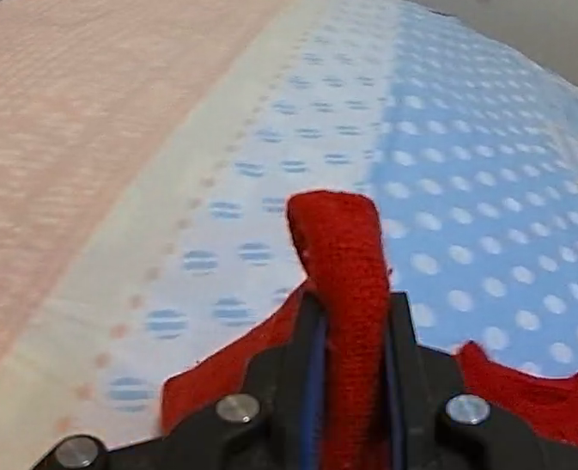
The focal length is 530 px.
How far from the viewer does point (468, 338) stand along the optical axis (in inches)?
18.68

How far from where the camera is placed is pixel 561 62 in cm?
198.1

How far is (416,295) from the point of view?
0.493 metres

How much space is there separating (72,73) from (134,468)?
1.840 feet

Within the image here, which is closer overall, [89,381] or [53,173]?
[89,381]

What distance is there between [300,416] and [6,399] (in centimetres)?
29.8

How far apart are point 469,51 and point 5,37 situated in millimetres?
956

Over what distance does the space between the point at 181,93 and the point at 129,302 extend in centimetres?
29.6

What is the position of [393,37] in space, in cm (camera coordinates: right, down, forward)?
(20.1, -38.6, 95.7)

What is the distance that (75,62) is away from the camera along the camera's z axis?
1.810 ft

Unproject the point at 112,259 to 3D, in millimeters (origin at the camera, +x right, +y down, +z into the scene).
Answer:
(-142, 22, 403)

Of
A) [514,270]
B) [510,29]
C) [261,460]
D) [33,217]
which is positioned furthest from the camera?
[510,29]

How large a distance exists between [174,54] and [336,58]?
272 mm

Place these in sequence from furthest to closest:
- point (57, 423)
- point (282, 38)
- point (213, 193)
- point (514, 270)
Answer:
1. point (282, 38)
2. point (514, 270)
3. point (213, 193)
4. point (57, 423)

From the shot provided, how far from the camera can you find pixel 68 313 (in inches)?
14.07

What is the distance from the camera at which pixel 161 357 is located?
0.363 metres

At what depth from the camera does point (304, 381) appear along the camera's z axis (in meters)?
0.085

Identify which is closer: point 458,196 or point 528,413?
point 528,413

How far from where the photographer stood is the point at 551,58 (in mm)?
1986

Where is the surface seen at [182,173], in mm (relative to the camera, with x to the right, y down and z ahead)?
(-104, -57, 497)

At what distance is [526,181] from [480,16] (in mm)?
1548

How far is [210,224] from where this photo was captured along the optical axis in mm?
466

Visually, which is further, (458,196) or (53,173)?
(458,196)
